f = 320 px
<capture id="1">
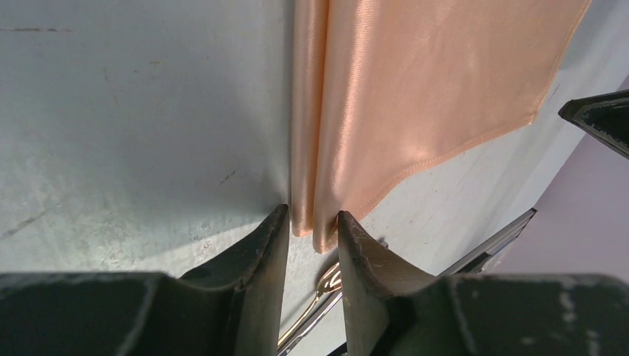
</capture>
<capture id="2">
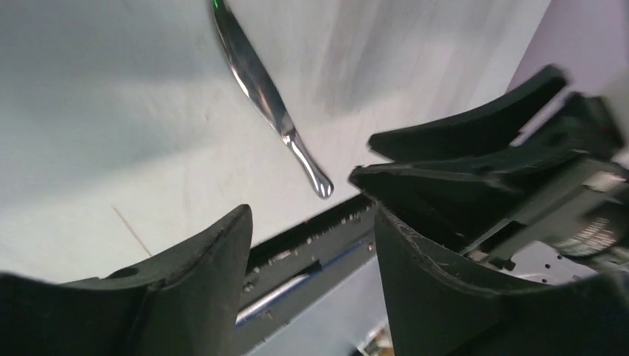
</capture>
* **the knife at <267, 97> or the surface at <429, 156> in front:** The knife at <267, 97>.
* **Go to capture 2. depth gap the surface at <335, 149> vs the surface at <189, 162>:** 100 millimeters.
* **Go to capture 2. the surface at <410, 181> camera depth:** 187 millimeters.
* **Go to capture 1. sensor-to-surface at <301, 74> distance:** 113 millimeters.
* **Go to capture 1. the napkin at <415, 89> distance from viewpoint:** 163 millimeters.
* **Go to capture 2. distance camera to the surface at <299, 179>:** 247 millimeters.
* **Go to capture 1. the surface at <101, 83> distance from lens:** 80 millimeters.
